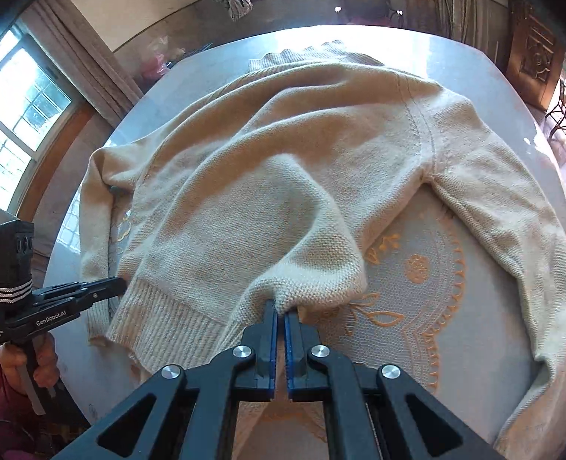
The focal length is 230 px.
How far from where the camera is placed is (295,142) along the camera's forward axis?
7.55 inches

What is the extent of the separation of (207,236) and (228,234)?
0.019 m

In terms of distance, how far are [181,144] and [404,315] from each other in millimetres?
281

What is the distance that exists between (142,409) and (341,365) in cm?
6.9

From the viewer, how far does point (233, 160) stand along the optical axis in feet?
0.630

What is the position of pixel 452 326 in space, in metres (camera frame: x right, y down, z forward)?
(0.115, 0.063, 0.113)

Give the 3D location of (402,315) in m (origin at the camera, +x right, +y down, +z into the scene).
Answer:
(0.079, 0.055, 0.128)

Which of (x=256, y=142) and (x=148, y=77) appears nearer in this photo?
(x=256, y=142)

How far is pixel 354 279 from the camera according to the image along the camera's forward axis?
11.2 cm

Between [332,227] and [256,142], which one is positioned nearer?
[332,227]

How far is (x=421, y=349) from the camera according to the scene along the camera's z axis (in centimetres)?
11.4

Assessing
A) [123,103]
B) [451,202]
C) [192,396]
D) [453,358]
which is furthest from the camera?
[123,103]

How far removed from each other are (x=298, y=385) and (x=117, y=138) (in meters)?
0.570

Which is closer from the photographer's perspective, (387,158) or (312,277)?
(312,277)

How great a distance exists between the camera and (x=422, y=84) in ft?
0.651

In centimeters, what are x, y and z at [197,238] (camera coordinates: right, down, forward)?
(-6.9, 0.6, 17.6)

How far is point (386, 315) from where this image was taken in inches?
5.18

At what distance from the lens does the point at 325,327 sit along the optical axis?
0.465 feet

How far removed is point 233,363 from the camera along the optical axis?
0.226ft

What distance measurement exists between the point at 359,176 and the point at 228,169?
0.364ft

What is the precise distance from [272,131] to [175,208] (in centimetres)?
10.9

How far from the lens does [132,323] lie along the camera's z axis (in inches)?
5.85

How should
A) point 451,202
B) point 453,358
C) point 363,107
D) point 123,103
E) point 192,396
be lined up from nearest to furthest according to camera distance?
point 192,396 → point 453,358 → point 451,202 → point 363,107 → point 123,103
